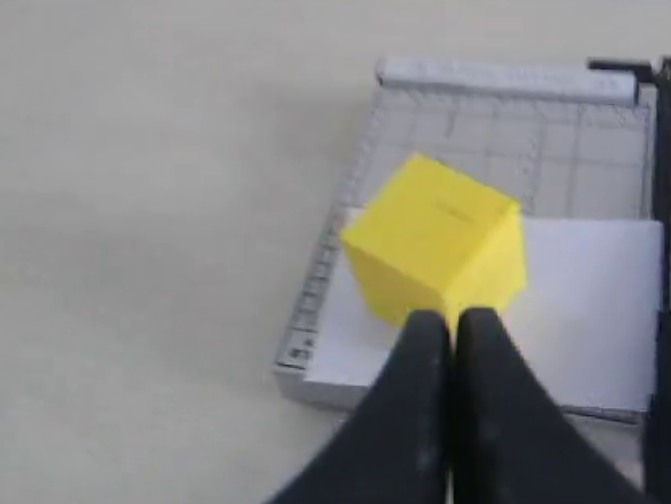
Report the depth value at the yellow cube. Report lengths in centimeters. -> Somewhere near 35 centimetres.
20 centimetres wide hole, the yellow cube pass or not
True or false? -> True
